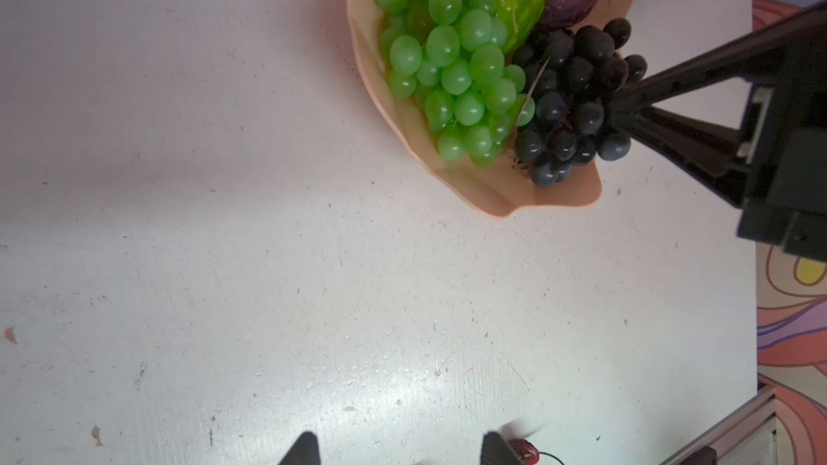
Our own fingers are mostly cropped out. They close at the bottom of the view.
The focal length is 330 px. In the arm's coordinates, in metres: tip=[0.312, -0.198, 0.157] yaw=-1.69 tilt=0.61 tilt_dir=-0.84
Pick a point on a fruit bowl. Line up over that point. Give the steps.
Fruit bowl: at (497, 188)
Going straight down, the gripper lands at: (303, 341)
Gap right in the picture ≈ 0.127 m
Gap up in the picture ≈ 0.099 m
Picture right, in the arm's axes = (cos(yaw), sin(yaw)) = (cos(-1.69), sin(-1.69)) = (-0.119, -0.993)
Picture up, in the arm's axes = (-sin(yaw), cos(yaw)) = (0.993, -0.119)
Move = gap right · picture right + gap up · picture up = 0.127 · (-0.119, -0.993) + 0.099 · (0.993, -0.119) = (0.083, -0.138) m
Target = tip + move = (0.312, -0.198) + (0.083, -0.138) = (0.395, -0.336) m
Length of the move = √(0.083² + (-0.138)²) = 0.161 m
Lined up to begin with (within 0.02 m)? 0.161 ≥ 0.02, so no
